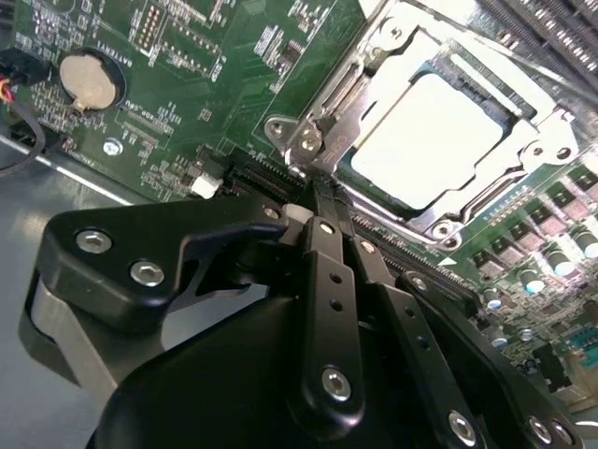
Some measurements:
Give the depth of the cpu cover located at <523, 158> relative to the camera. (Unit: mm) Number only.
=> 137
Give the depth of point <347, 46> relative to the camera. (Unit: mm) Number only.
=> 123
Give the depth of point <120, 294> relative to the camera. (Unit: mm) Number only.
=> 64
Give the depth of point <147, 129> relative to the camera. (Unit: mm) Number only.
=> 148
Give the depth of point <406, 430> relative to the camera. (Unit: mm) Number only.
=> 68
